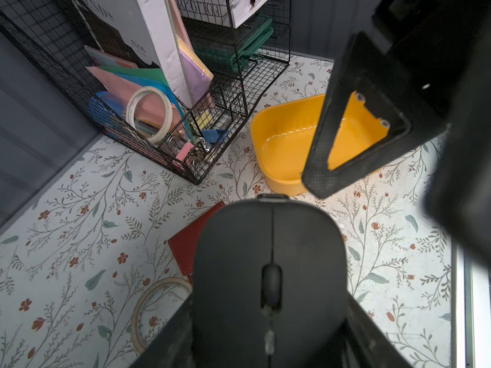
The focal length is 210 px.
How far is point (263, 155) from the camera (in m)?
0.41
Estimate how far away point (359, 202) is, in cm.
35.2
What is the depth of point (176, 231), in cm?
34.9
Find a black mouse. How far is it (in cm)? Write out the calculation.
Position in the image: (271, 298)
Edges: (194, 280), (346, 281)
Span in pixels = sqrt((346 - 194)^2 + (281 - 280)^2) = 152 px
True span: about 5.2 cm
Depth = focal length * true span / span in pixels = 210 * 5.2 / 152 = 7.2 cm
